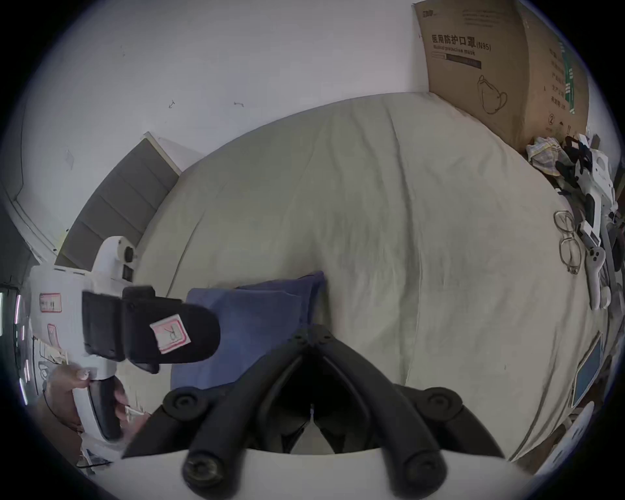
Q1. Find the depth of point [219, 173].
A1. 58.7 cm.

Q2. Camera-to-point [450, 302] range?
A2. 16.9 cm.

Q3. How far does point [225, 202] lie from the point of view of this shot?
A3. 43.9 cm.

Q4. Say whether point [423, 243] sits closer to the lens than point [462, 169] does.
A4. Yes.

